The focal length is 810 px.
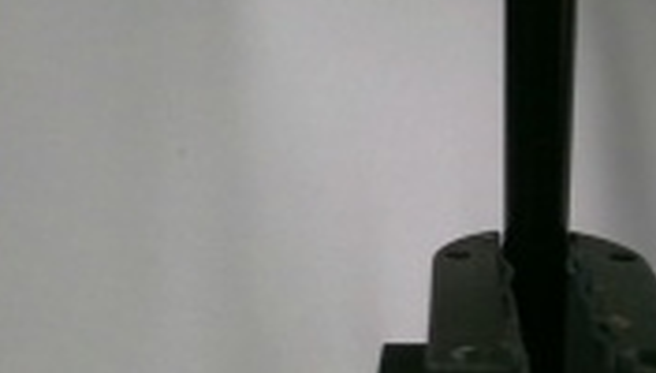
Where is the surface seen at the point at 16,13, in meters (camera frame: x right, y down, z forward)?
(-0.069, -0.039, 0.197)

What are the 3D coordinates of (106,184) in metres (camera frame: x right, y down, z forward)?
(-0.045, 0.000, 0.179)

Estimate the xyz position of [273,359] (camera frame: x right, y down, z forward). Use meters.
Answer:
(-0.010, 0.034, 0.161)

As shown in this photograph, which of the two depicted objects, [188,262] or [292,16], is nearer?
[188,262]

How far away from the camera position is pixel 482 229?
0.168m

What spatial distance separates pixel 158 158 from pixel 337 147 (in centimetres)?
3.8

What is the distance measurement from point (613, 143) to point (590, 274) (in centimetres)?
9.1

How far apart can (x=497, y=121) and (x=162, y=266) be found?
0.078 meters

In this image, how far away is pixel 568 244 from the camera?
0.324ft

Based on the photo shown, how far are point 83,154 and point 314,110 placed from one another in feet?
0.163

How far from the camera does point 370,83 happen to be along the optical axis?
184 mm

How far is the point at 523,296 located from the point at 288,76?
0.335ft

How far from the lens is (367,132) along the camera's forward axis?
0.179 m

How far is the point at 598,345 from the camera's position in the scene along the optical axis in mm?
79

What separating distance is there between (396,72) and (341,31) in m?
0.017

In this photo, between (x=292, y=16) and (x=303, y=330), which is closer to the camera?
(x=303, y=330)

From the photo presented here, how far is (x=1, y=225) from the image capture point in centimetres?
17.6

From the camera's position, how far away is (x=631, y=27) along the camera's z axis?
0.185 metres

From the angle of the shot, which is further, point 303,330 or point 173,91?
point 173,91

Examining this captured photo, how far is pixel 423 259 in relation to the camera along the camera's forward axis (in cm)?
16.7

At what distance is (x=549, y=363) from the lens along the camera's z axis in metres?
0.096
